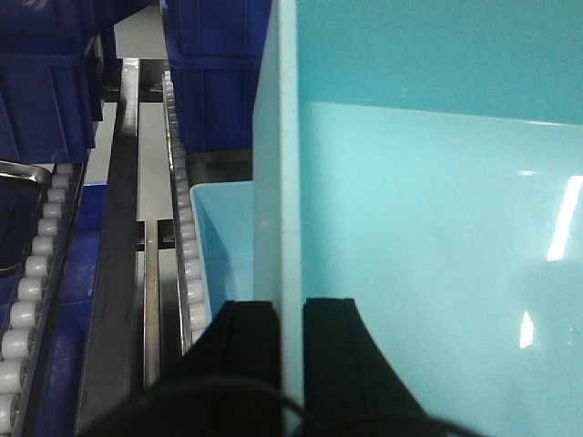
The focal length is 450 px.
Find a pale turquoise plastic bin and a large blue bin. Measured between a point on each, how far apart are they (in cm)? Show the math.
Pale turquoise plastic bin: at (417, 132), depth ≈ 23.6 cm
Large blue bin: at (49, 81), depth ≈ 60.4 cm
Offset in the image plane ≈ 39.9 cm
Depth offset = 60.4 − 23.6 = 36.8 cm
Total distance = √(offset in the image plane² + depth offset²) = √(39.9² + 36.8²) = 54.3 cm
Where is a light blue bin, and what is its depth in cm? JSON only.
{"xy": [221, 205], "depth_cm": 57.6}
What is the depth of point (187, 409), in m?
0.068
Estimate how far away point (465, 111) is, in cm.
24.4
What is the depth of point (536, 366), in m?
0.203
